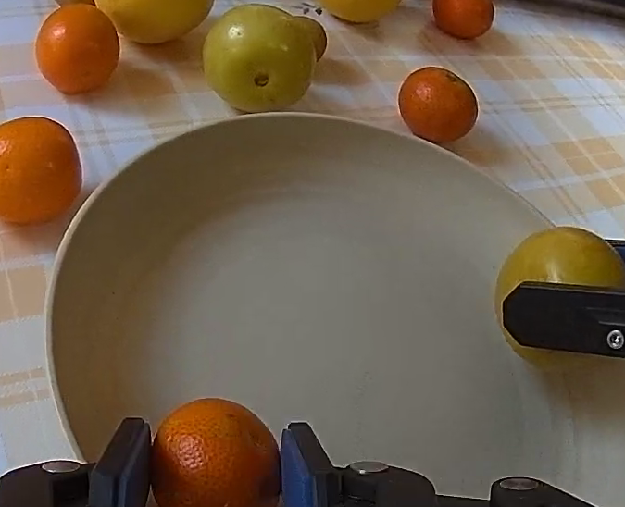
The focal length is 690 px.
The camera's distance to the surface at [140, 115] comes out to 28.1 centimetres.
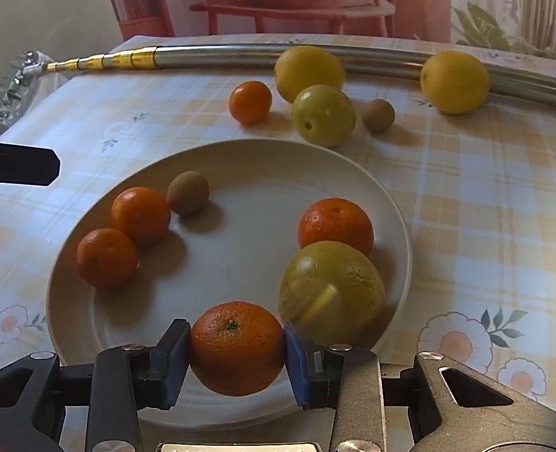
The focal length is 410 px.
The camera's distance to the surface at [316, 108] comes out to 28.9 centimetres.
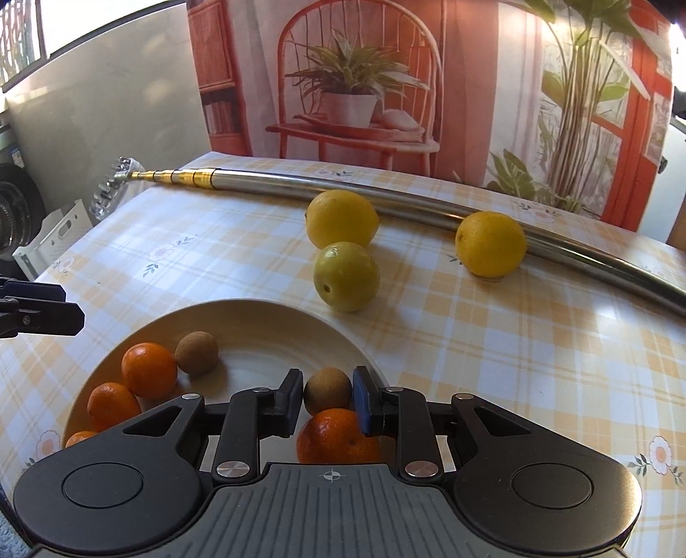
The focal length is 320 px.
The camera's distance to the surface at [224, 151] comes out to 91.0 centimetres.
